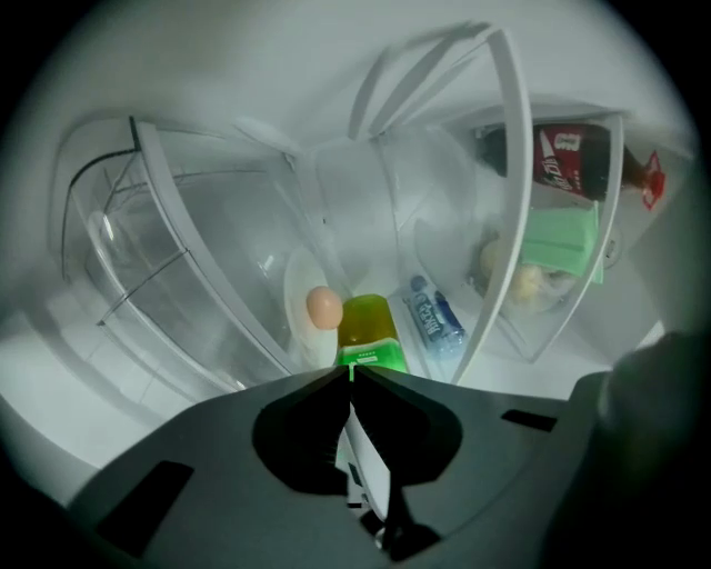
Q: Estimate depth: the tall green plastic bottle at (366, 331). Tell me briefly.
A: Approximately 0.300 m.
Q: Out of the surface at (480, 225) and the surface at (339, 136), which one is the farther away? Tell me briefly.
A: The surface at (480, 225) is farther.
Q: In this picture, how far from the camera is the surface at (486, 355)? Tell me briefly.
A: The camera is 0.273 m from the surface at (486, 355).
Q: What's the z-distance of the surface at (502, 311) from the camera? Tell me briefly.
A: Maybe 0.317 m.
